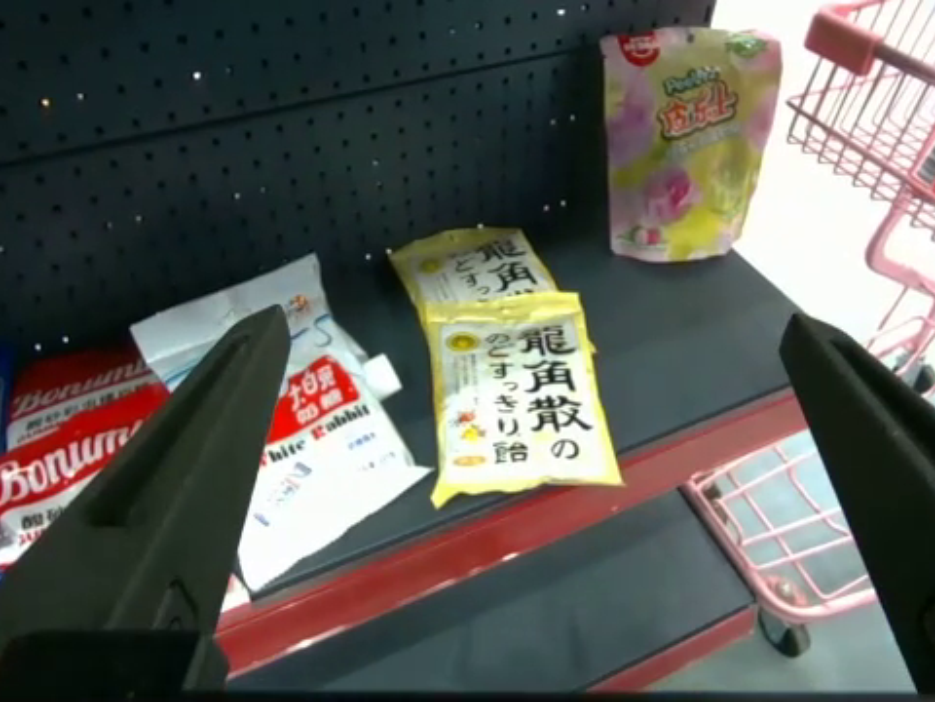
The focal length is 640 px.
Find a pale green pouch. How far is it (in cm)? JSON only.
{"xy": [688, 145], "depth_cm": 58.0}
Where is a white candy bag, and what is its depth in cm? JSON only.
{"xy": [308, 422], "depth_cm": 45.4}
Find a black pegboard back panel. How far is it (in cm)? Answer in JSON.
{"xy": [221, 135], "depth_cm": 49.7}
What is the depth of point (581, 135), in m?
0.637
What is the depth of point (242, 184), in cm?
52.9
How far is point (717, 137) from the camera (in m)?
0.587
